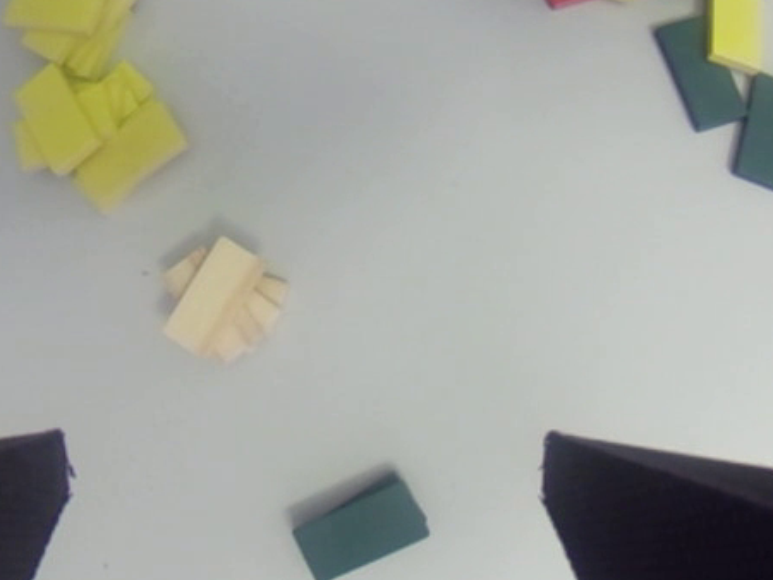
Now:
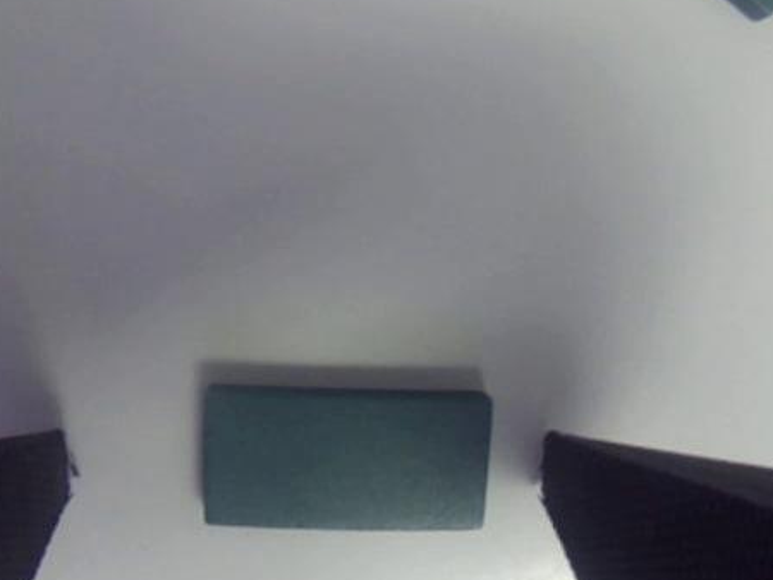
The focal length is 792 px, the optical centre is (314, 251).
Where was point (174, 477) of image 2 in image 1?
hidden
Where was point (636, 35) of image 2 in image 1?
[728, 221]
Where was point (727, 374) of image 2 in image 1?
out of view
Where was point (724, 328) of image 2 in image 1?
out of view
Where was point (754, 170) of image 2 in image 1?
out of view
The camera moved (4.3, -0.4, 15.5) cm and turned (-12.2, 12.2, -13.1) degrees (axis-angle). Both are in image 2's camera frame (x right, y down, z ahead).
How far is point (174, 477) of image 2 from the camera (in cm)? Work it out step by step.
In image 1: hidden, so can't triangulate
Estimated depth ≈ 11.7 cm
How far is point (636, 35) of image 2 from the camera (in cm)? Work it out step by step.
In image 1: (728, 221)
Lens distortion: too large to triangulate
Estimated depth ≈ 11.8 cm
